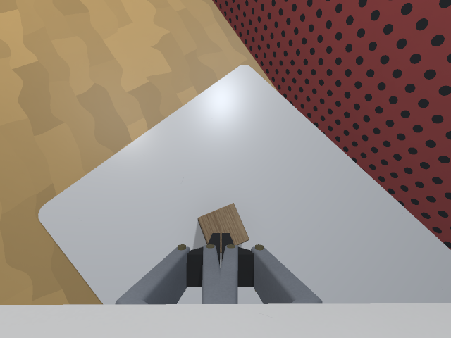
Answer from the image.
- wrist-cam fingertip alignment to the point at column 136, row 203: Left 4.0 inches, then up 0.6 inches
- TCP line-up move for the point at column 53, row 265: Left 7.0 inches, then down 1.9 inches
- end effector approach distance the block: 2.7 inches
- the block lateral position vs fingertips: Right 0.1 inches
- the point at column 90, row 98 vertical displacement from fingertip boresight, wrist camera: Up 6.0 inches
